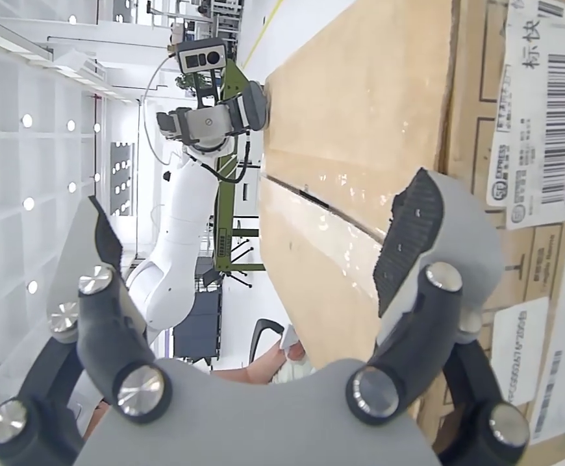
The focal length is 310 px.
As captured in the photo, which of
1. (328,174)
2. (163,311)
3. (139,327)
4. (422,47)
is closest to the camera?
(139,327)

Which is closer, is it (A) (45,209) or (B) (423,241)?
(B) (423,241)

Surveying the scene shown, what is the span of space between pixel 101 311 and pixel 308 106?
192 millimetres

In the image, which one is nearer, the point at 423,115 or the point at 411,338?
the point at 411,338

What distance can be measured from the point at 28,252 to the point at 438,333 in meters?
6.54

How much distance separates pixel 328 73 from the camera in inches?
6.95

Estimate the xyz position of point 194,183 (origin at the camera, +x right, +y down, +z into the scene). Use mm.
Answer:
(-153, -81, 512)

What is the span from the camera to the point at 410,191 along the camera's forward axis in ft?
0.30

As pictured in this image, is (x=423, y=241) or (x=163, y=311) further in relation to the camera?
(x=163, y=311)

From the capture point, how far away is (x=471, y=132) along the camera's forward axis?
0.10 metres

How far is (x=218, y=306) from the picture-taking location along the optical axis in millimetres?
5495

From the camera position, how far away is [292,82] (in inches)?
9.85

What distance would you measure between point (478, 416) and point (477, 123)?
0.272 feet

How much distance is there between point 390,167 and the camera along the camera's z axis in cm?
13.0

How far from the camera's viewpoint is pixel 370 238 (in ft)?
0.51

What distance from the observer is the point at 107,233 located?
0.319 feet

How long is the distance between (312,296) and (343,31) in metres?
0.18

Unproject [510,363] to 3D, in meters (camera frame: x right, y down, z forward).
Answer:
(0.095, 0.055, 0.135)

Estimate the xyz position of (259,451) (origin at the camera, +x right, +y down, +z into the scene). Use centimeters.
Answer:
(-0.4, 3.6, 5.5)

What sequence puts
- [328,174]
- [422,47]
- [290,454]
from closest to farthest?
[290,454]
[422,47]
[328,174]

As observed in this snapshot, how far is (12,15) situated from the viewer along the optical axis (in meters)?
3.67

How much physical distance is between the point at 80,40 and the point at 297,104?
6277mm

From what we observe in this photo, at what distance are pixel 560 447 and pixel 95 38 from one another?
6.43 meters
